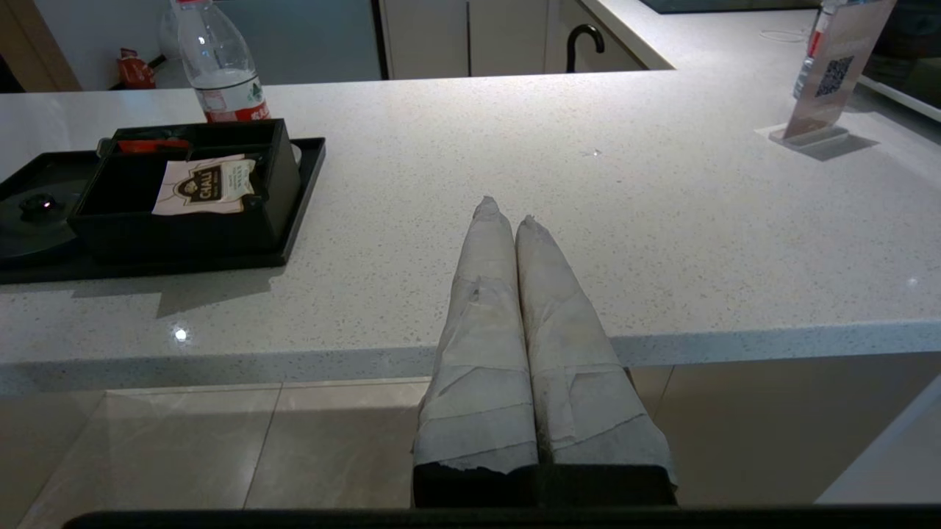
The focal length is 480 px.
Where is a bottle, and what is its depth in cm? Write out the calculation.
Location: (214, 50)
Opposite edges: (185, 71), (248, 50)
Apparent size = √((248 - 185)² + (71 - 50)²) = 66 px
Physical size ≈ 6.6 cm
Distance from the camera = focal length × physical size / apparent size = 480 × 6.6 / 66 = 48.0 cm
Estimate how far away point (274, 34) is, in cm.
194.2
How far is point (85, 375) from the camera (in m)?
0.356
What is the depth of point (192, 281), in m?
0.407
